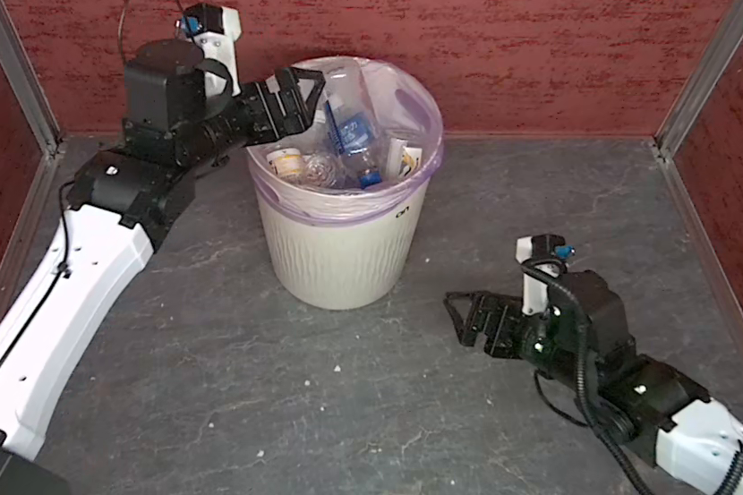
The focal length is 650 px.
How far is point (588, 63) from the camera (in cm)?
113.0
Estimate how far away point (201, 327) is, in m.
0.988
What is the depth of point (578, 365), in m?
0.611
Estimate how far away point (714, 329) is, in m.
0.993
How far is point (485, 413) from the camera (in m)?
0.905
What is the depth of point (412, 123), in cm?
92.3
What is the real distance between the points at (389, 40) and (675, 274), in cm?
60.5
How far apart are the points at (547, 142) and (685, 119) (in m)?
0.257
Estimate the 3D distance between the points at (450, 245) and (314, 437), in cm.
39.3
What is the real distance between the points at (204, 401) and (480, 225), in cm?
54.4
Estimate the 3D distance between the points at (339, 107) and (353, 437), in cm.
46.5
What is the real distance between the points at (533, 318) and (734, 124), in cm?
62.3
